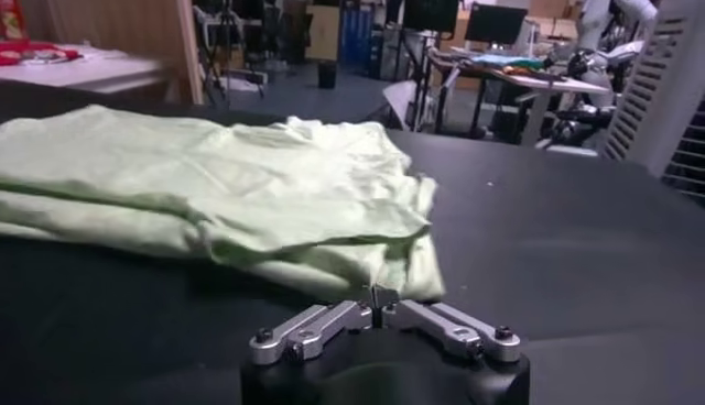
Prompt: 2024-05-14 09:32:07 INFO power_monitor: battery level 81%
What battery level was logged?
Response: The logged battery level was 81%.

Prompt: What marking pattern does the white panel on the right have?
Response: It has rows of horizontal slots.

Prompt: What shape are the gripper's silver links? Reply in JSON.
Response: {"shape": "long narrow bars with rounded ends"}

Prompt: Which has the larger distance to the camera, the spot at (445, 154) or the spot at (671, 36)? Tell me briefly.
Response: The spot at (671, 36) is the farther one.

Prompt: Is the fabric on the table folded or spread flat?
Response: The fabric is folded into layers.

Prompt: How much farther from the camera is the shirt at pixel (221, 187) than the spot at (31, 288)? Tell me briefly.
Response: The gap is 10.4 cm.

